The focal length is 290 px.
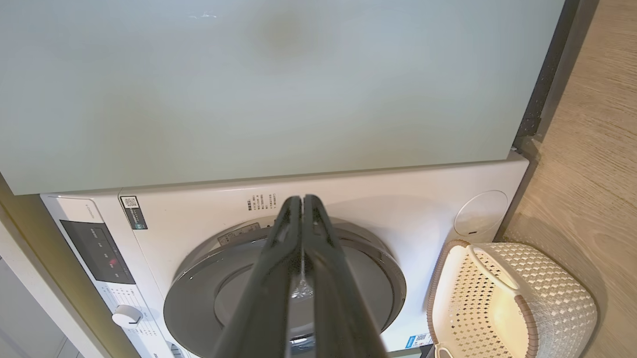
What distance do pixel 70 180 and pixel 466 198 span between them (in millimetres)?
633

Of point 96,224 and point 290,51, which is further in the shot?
point 96,224

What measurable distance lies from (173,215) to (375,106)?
1.131 feet

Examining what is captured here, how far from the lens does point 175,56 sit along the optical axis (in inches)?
12.72

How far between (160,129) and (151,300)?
34.6 cm

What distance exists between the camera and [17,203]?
37.6 cm

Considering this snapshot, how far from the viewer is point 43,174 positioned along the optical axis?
357 mm

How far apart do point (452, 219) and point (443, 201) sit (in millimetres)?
56

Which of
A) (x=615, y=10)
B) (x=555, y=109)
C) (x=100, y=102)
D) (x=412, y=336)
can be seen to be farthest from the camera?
(x=412, y=336)

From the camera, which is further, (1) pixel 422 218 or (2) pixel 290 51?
(1) pixel 422 218

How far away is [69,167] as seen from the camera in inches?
14.19

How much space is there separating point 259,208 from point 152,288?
0.846ft

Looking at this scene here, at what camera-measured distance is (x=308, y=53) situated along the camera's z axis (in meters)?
0.351

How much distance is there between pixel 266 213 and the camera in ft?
1.539

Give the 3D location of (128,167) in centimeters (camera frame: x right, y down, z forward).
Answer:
(-26.4, -1.5, 38.0)

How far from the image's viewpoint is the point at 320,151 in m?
0.426

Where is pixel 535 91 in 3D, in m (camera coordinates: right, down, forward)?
(0.350, -0.142, 0.463)

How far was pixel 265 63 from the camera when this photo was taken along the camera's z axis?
0.347 m

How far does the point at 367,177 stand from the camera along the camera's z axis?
18.31 inches

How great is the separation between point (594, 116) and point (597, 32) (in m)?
0.124

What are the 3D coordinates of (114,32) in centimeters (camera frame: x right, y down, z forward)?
(-22.8, -16.4, 29.6)

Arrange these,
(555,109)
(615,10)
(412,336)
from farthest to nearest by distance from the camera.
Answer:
1. (412,336)
2. (555,109)
3. (615,10)

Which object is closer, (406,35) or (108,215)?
(406,35)
